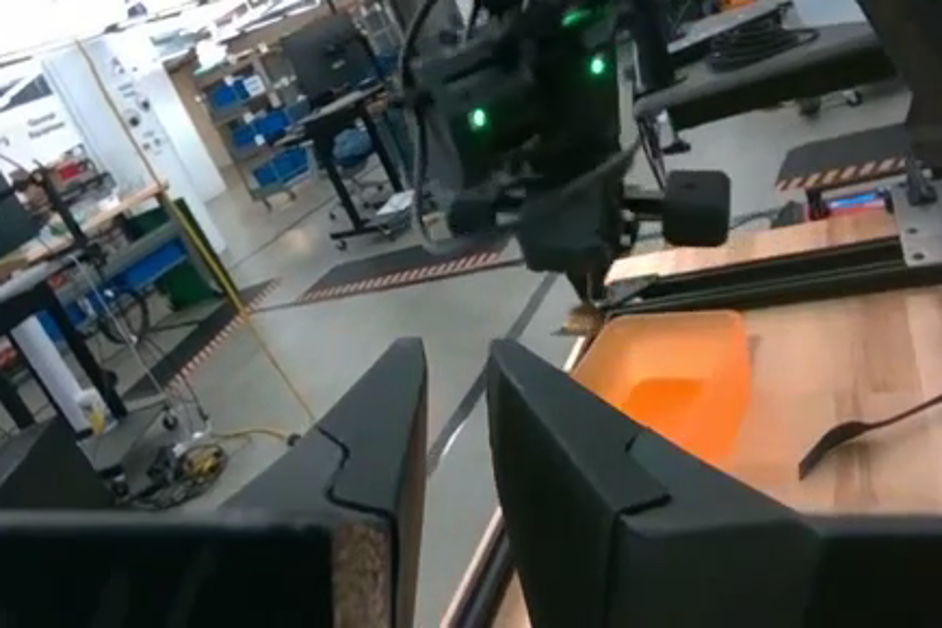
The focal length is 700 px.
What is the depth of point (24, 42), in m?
5.07
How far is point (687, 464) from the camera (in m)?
0.07
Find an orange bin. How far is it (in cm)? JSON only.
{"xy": [663, 367], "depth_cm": 66.6}
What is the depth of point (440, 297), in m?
3.42
